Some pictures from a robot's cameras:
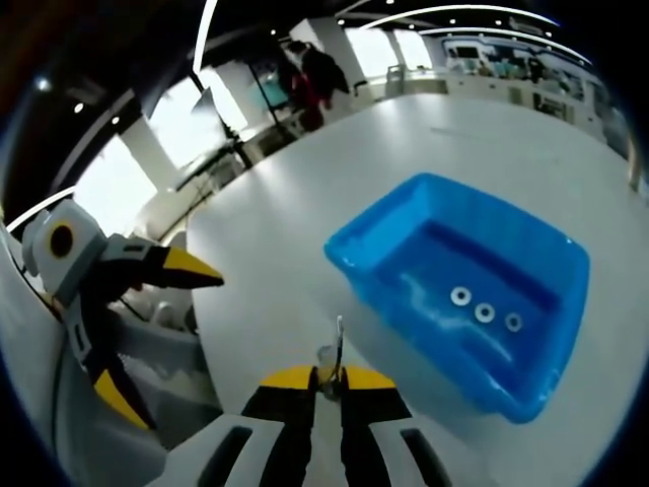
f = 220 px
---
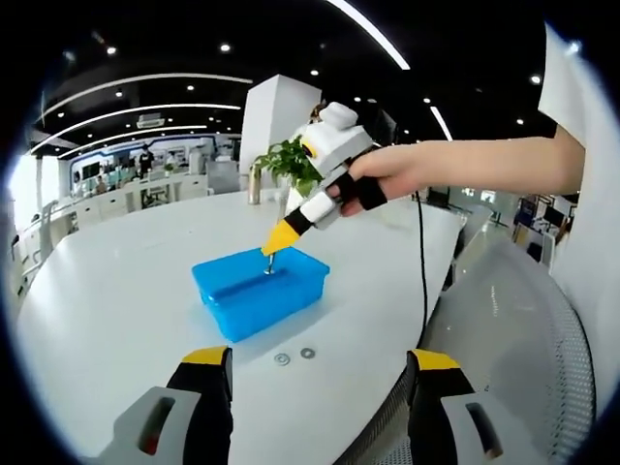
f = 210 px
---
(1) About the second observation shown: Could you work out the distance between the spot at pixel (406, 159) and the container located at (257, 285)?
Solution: I get 27.8 cm.
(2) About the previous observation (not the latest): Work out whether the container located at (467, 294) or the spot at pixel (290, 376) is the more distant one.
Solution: The container located at (467, 294) is further.
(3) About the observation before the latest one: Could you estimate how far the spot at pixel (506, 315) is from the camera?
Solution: It's about 11.4 cm away.
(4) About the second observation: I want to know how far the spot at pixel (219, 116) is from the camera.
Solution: Its depth is about 374.3 cm.
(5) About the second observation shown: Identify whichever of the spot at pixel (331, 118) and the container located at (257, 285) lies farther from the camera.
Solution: The container located at (257, 285) is further.
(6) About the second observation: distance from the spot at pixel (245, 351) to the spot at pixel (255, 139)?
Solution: Approximately 325.4 cm.
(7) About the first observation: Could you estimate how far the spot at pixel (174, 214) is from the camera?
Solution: That's 296.8 cm.
